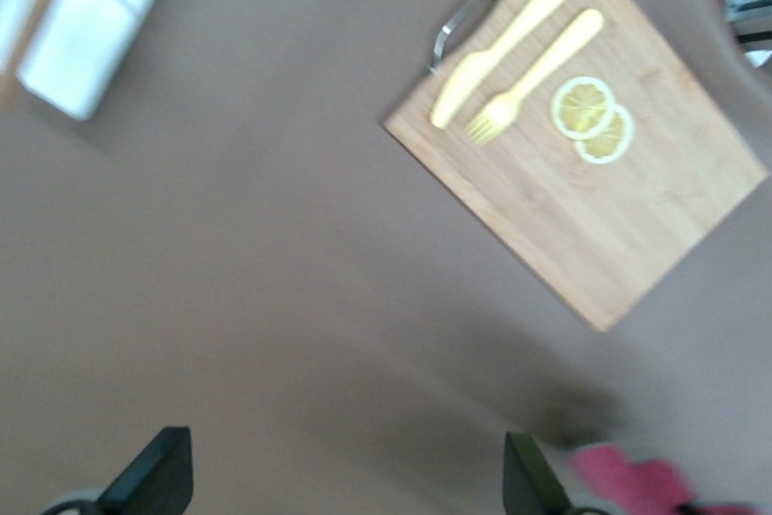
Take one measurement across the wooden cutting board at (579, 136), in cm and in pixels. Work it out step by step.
Real span ~ 24.2 cm
Edges: (489, 227), (669, 46)
Span in pixels = sqrt((669 - 489)**2 + (227 - 46)**2) = 255 px
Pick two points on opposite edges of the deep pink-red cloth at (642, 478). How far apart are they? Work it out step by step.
Real span ~ 6.0 cm
Edges: (619, 505), (659, 459)
Span in pixels = sqrt((659 - 619)**2 + (505 - 459)**2) = 61 px
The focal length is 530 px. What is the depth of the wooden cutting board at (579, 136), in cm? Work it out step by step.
Depth = focal length * real span / span in pixels = 530 * 24.2 / 255 = 50.3 cm
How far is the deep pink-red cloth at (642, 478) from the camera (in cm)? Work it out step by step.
Depth = focal length * real span / span in pixels = 530 * 6.0 / 61 = 52.1 cm
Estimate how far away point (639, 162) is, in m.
0.533
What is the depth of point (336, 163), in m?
0.514
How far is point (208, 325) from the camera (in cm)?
54.6
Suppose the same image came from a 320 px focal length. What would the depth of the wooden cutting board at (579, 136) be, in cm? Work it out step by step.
Depth = focal length * real span / span in pixels = 320 * 24.2 / 255 = 30.4 cm
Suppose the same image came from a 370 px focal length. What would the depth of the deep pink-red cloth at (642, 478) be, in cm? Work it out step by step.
Depth = focal length * real span / span in pixels = 370 * 6.0 / 61 = 36.4 cm
